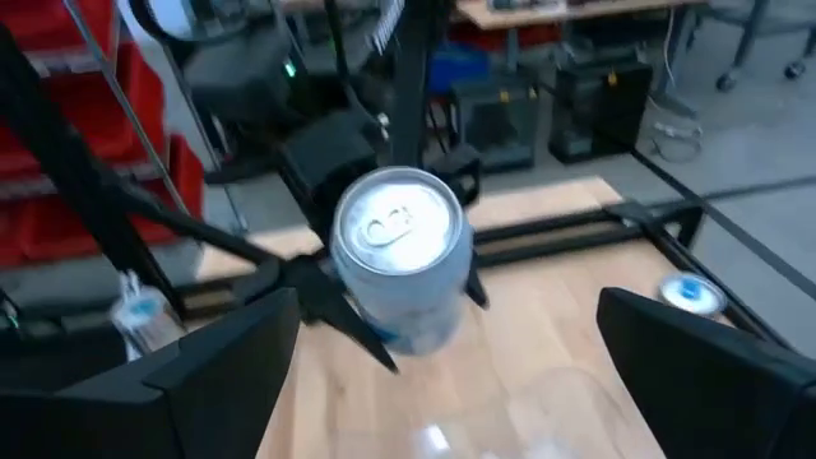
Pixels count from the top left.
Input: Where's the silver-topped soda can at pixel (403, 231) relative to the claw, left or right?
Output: Left
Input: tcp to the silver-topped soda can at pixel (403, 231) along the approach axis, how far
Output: 7 centimetres
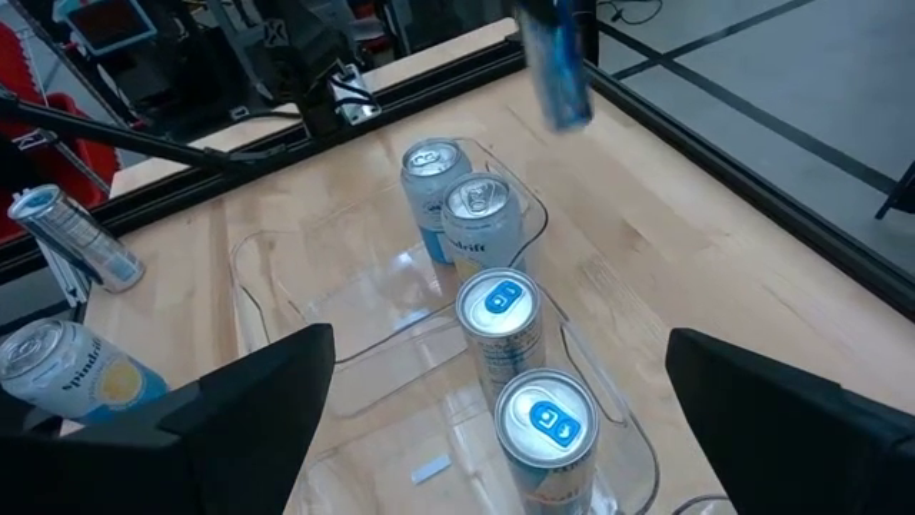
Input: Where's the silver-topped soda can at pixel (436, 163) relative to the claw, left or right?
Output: Left
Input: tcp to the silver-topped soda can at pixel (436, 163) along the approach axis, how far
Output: 31 centimetres
